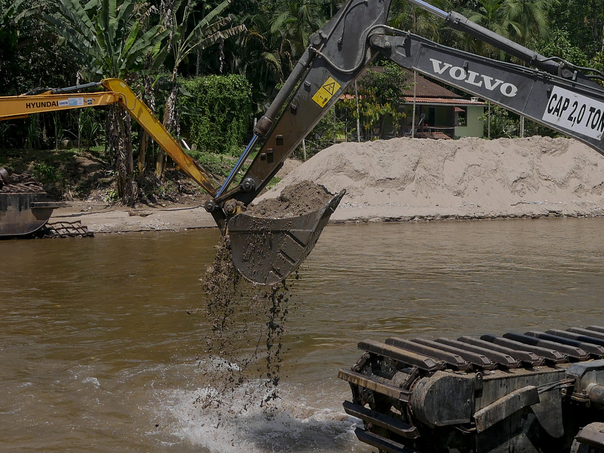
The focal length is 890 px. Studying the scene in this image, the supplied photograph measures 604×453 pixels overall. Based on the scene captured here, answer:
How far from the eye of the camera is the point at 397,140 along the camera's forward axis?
3099cm

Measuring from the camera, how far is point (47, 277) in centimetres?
1815

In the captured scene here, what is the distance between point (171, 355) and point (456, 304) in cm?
519

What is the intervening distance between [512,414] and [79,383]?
5.57 meters

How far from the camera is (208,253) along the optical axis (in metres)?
21.1

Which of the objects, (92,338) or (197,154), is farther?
(197,154)

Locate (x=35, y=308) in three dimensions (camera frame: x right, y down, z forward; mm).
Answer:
(-4407, 1343, 15252)

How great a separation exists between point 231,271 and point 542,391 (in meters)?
3.40

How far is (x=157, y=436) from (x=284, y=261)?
2457mm

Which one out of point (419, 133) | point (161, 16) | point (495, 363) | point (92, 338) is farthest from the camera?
point (419, 133)

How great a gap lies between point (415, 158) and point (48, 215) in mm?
12356

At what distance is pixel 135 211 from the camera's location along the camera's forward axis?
1091 inches

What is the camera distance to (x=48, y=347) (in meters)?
12.6

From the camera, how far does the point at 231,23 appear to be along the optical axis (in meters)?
38.6

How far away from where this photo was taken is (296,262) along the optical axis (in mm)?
7958

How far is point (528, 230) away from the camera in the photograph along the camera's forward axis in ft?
83.9

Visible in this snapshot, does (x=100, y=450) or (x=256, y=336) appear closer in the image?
(x=100, y=450)

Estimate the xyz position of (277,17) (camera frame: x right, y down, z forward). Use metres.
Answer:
(-1.12, -9.63, 40.81)

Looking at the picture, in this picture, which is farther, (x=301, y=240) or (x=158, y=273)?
(x=158, y=273)

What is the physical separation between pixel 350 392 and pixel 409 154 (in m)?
20.9

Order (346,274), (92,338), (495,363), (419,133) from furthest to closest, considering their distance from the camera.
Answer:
1. (419,133)
2. (346,274)
3. (92,338)
4. (495,363)

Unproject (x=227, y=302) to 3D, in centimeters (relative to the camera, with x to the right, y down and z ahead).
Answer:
(-80, 82, 978)

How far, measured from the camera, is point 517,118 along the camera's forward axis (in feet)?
137
